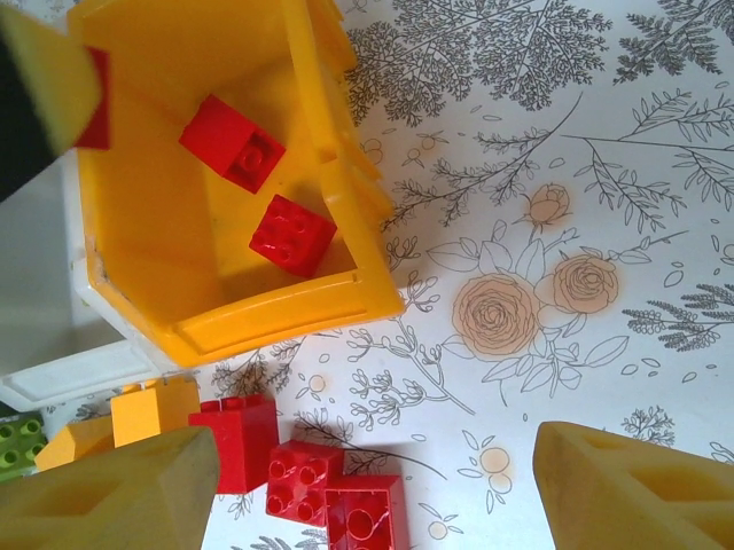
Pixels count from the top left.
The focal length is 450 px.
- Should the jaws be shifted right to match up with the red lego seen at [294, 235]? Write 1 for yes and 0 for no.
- 0
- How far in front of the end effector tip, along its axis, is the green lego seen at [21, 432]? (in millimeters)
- 146 millimeters
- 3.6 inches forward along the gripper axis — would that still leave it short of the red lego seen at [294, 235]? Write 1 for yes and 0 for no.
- 1
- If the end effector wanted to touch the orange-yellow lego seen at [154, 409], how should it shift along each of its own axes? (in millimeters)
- left 111 millimeters / down 88 millimeters / forward 109 millimeters
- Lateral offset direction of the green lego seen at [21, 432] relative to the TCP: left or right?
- left
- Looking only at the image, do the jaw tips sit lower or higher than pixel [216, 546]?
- higher
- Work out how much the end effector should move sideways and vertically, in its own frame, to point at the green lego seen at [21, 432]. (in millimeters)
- left 223 millimeters / down 139 millimeters
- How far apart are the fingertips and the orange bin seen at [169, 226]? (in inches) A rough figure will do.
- 7 inches
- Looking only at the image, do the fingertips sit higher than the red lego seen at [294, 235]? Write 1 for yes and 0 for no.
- 0
